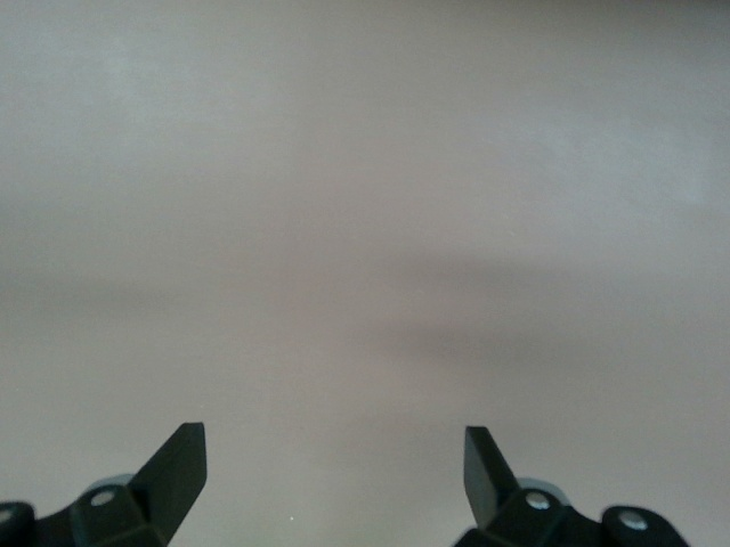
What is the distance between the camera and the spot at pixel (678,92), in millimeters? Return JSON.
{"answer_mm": 489}
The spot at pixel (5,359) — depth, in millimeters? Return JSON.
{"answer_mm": 517}
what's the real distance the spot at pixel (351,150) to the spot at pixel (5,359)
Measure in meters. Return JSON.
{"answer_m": 0.475}
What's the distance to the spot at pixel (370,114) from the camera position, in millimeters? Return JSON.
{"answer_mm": 477}
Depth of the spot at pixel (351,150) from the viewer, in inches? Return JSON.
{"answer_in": 19.1}
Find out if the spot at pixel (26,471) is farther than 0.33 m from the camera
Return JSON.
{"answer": true}
